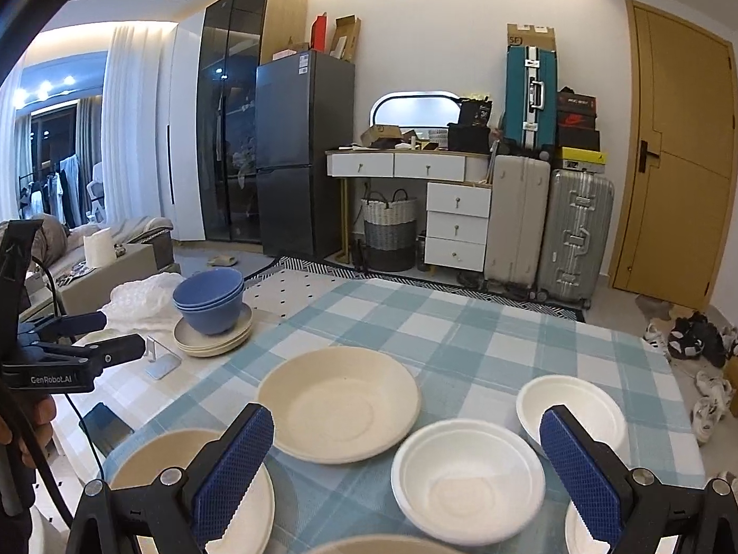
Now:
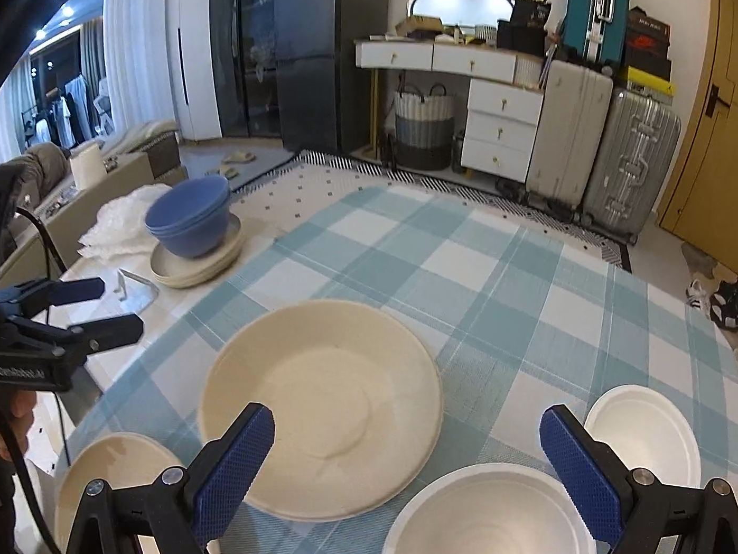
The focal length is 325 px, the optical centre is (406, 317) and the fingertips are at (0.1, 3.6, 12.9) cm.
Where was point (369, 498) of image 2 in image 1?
[377, 450]
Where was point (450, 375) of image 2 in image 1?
[424, 388]
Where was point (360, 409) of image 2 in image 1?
[363, 411]
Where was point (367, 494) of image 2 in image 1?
[375, 450]
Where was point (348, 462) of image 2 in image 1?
[359, 439]
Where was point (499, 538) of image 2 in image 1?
[474, 480]
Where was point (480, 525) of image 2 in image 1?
[458, 469]
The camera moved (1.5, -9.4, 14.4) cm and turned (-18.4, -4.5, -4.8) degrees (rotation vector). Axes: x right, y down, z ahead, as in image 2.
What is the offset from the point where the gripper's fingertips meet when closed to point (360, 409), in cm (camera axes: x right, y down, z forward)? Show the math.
Same point in image 1: (363, 411)
Lens distortion: small
Corrected for the turn = (363, 411) rotated by (18.4, 4.5, 4.8) degrees = (387, 301)
Disparity in y = 301 - 409 = -108 px
Pixels from centre = 301 - 317 = -16 px
Depth = (focal length × move down - pixels from centre × move ahead) / disparity = (325 × (-9.4) - (-16) × 14.4) / (-108) = (-3055 - (-230.4)) / (-108) = -2824.6 / (-108) = 26.2 cm
Right of the camera ≈ -3.8 cm
Down from the camera ≈ 7.7 cm
From the fingertips = (right, down, depth) - fingertips = (-3.8, 7.7, 26.2) - (0.1, 3.6, 12.9) = (-3.9, 4.1, 13.3) cm
Between the fingers? no
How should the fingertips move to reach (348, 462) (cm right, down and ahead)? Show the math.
Same point in image 1: (359, 439)
Lens distortion: small
Corrected for the turn = (359, 439) rotated by (18.4, 4.5, 4.8) degrees = (382, 326)
Disparity in y = 326 - 462 = -136 px
Pixels from centre = 326 - 317 = 9 px
Depth = (focal length × move down - pixels from centre × move ahead) / disparity = (325 × (-9.4) - 9 × 14.4) / (-136) = (-3055 - 129.6) / (-136) = -3184.6 / (-136) = 23.4 cm
Right of the camera ≈ -4.5 cm
Down from the camera ≈ 11.4 cm
From the fingertips = (right, down, depth) - fingertips = (-4.5, 11.4, 23.4) - (0.1, 3.6, 12.9) = (-4.6, 7.8, 10.5) cm
Between the fingers? no
